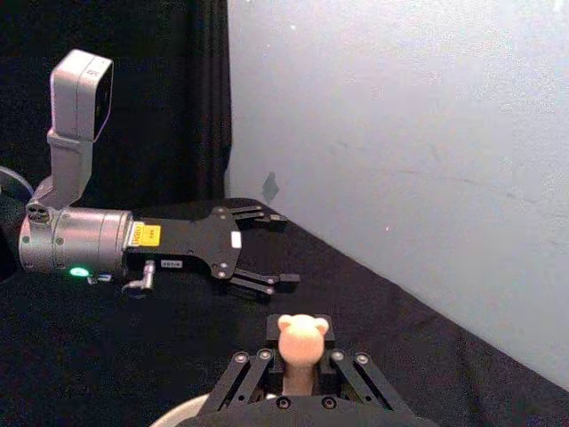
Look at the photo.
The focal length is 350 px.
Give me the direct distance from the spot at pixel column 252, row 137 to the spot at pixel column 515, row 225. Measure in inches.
Around 23.6 in.

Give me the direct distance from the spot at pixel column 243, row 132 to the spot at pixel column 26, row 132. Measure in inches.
Around 18.3 in.

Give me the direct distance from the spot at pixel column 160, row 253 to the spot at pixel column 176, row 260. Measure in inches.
Around 0.6 in.

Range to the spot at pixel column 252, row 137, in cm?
Approximately 84.3 cm.

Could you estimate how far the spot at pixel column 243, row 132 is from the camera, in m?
0.878 m or so.

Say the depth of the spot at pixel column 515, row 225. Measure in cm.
It's 38.1 cm away.

